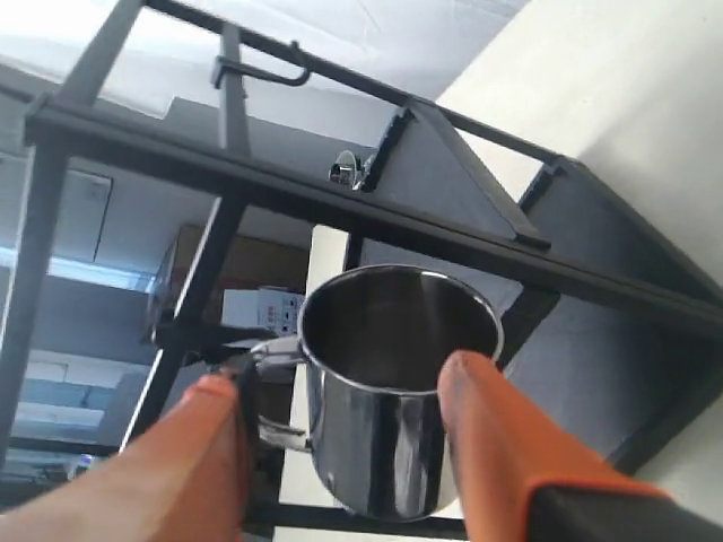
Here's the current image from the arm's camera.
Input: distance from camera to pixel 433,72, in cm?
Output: 96.7
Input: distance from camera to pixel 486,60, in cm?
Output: 76.0
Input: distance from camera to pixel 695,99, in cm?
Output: 43.5
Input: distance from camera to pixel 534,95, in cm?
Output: 63.5
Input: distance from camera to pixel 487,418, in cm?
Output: 9.2
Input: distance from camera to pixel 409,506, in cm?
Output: 18.3
